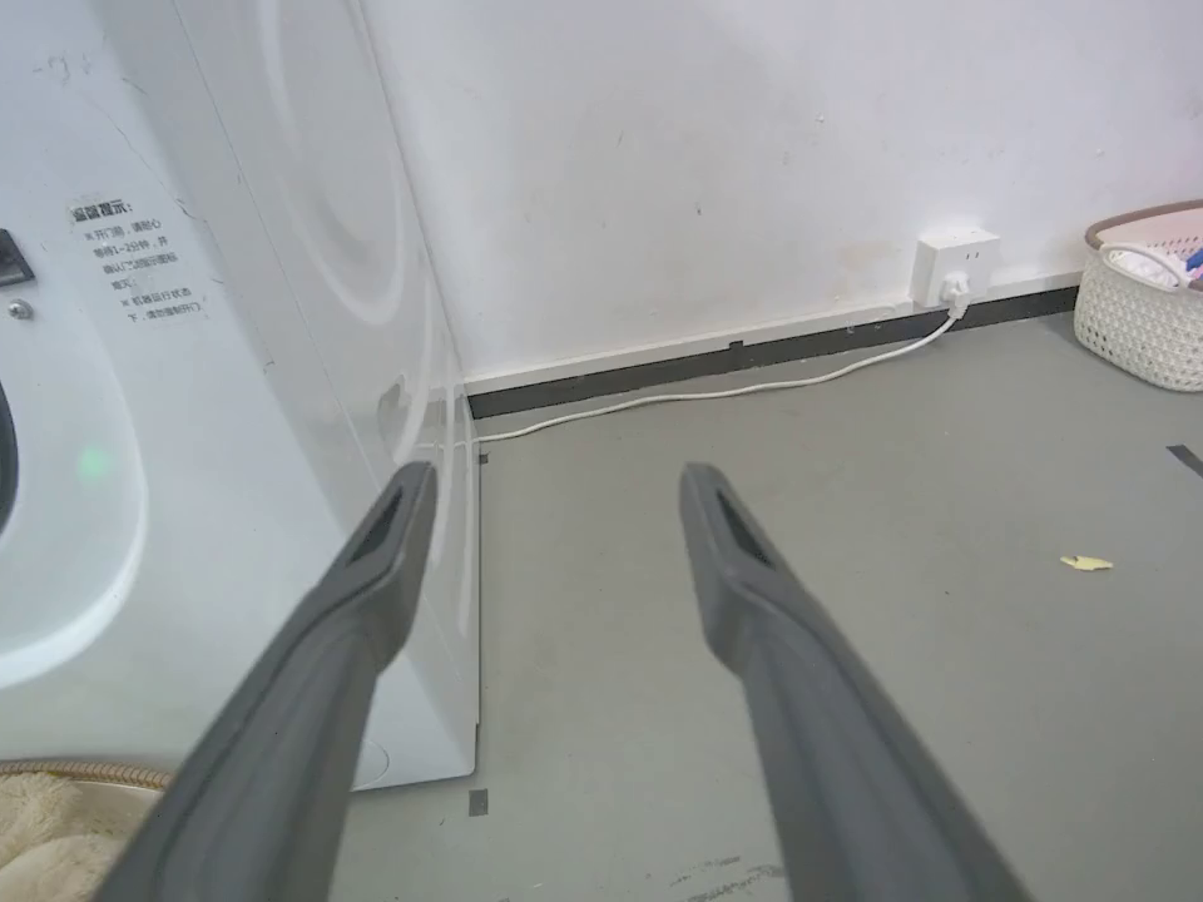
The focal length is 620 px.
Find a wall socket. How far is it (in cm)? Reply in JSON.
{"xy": [951, 266], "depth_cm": 80.8}
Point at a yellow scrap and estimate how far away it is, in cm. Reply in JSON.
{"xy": [1087, 561], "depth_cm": 58.0}
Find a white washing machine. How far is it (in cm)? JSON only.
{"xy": [218, 377], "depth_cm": 25.7}
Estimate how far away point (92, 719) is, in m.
0.408
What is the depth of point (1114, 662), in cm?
50.3
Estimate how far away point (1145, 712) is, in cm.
46.7
